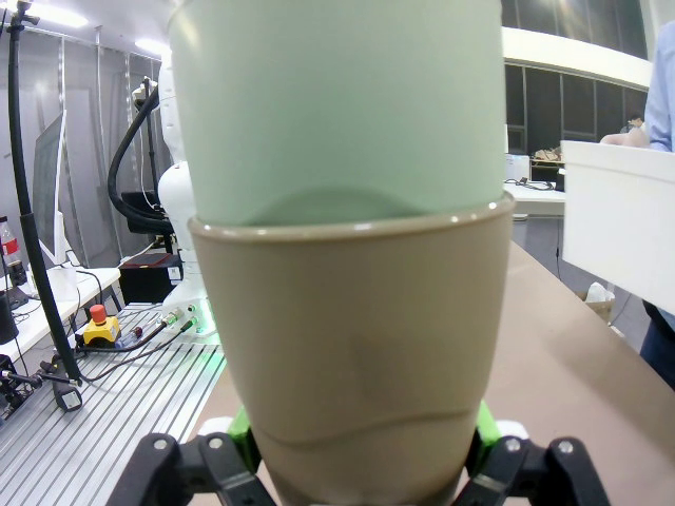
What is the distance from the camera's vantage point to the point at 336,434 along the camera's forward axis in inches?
2.90

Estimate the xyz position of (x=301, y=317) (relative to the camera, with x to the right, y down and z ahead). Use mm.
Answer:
(-6, 9, 63)

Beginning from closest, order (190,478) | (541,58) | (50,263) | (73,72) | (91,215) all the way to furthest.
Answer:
(190,478)
(50,263)
(73,72)
(91,215)
(541,58)

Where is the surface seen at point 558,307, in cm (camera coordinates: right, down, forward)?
(38.8, 7.4, 58.8)

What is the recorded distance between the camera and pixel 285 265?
6.0 cm

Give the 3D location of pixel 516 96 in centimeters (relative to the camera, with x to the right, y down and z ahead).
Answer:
(292.8, -279.3, 533.2)

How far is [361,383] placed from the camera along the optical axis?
2.67 inches

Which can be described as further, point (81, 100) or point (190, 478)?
point (81, 100)

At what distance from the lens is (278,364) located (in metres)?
0.069

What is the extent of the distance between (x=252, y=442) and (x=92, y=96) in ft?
14.428

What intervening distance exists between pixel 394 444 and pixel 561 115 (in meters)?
6.992

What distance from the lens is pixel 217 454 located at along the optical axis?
0.271ft

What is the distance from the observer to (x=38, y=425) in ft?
1.678

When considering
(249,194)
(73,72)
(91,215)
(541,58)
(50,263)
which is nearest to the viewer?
(249,194)

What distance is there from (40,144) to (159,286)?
141.8cm

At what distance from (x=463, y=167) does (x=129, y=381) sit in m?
0.805

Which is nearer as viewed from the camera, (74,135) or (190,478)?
(190,478)

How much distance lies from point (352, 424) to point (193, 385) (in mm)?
695

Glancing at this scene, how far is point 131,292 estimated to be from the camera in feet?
7.268

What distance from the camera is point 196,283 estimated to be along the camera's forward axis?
820 millimetres

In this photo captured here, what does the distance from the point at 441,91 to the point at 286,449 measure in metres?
0.080

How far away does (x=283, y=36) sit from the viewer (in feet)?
0.158

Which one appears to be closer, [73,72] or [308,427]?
[308,427]
